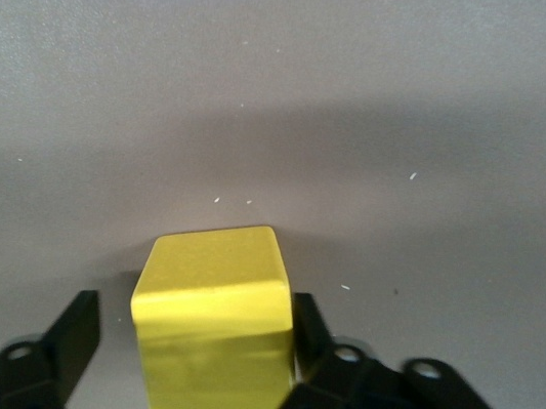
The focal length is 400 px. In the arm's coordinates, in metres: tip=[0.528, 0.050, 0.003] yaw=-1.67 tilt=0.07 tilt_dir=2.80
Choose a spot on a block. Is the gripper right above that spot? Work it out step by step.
Block: at (212, 322)
Spot straight below the gripper: (199, 308)
Gap right in the image ≈ 0.007 m
Gap up in the image ≈ 0.018 m (measured in the arm's xy plane; from this camera angle, the point appears below the landing spot)
Image right, in the arm's axes = (cos(yaw), sin(yaw)) = (cos(-1.67), sin(-1.67)) = (-0.099, -0.995)
Image up, in the arm's axes = (-sin(yaw), cos(yaw)) = (0.995, -0.099)
Move = gap right · image right + gap up · image up = 0.007 · (-0.099, -0.995) + 0.018 · (0.995, -0.099) = (0.017, -0.009) m
Goal = tip + move = (0.528, 0.050) + (0.017, -0.009) = (0.545, 0.041) m
Length of the move = √(0.017² + (-0.009)²) = 0.019 m
Lined up (within 0.02 m)? 0.019 < 0.02, so yes
